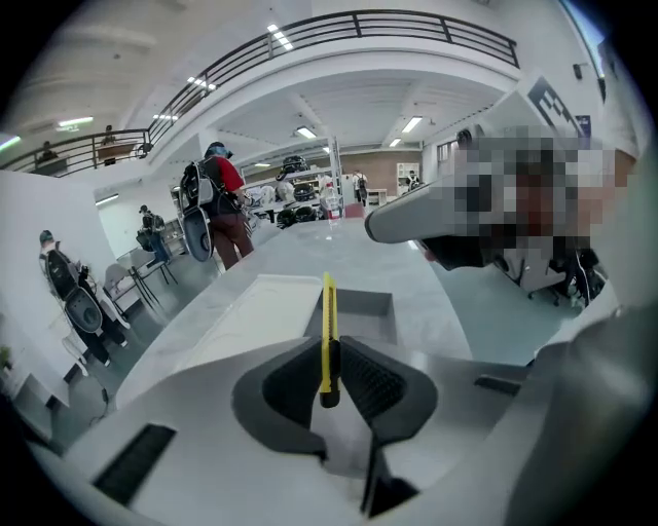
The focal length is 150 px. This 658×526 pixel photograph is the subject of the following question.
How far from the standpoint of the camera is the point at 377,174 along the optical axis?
16.068 feet

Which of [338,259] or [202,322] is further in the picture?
[338,259]

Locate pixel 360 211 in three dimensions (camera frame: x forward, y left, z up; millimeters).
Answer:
(2616, -554, 917)

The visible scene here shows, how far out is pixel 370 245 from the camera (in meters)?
0.57

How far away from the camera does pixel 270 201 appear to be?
268.6 cm

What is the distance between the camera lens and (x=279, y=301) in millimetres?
245

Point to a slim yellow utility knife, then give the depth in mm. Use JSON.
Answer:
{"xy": [327, 309], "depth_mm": 126}

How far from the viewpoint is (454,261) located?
123 millimetres

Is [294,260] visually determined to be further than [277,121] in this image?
No

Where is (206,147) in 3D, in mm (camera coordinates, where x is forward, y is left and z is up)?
(1847, 2068, 1964)

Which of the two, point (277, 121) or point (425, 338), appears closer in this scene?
point (425, 338)

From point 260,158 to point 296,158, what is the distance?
2.598ft

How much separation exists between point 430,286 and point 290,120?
4.29 m

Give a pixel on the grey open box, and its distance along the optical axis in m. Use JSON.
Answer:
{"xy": [358, 311], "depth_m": 0.286}

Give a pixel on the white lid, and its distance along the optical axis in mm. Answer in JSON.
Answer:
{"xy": [257, 313], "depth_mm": 224}

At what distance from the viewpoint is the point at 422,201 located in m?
0.08

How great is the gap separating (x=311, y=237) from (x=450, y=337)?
0.65 m

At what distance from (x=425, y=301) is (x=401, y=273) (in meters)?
0.11

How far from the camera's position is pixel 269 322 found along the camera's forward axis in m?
0.21

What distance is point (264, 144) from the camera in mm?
3858
